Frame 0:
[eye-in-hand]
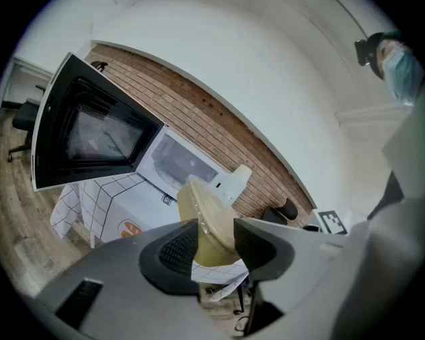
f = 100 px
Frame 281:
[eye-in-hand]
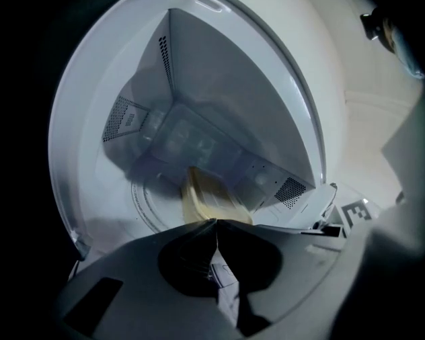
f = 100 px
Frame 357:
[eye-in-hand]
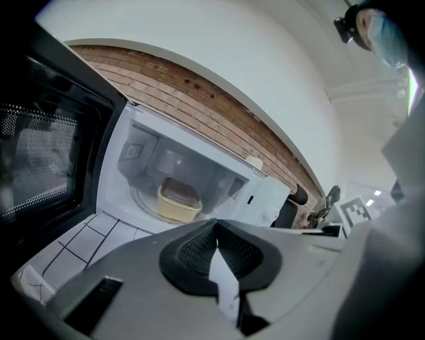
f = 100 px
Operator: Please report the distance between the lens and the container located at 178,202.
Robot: around 0.226 meters
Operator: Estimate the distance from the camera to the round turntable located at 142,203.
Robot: around 0.212 meters
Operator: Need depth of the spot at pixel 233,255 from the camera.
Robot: around 0.079 meters
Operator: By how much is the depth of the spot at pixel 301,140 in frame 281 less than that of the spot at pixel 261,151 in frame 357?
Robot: 0.696 meters
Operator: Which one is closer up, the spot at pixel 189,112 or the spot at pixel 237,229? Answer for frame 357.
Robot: the spot at pixel 237,229
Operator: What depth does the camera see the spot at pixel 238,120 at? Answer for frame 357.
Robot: around 0.665 meters
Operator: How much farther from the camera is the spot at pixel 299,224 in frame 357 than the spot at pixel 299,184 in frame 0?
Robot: 0.292 meters
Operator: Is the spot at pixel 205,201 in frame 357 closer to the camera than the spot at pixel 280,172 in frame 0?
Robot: yes
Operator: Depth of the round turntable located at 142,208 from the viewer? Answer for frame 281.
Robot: around 0.115 meters
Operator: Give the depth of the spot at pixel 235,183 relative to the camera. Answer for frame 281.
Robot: around 0.333 meters
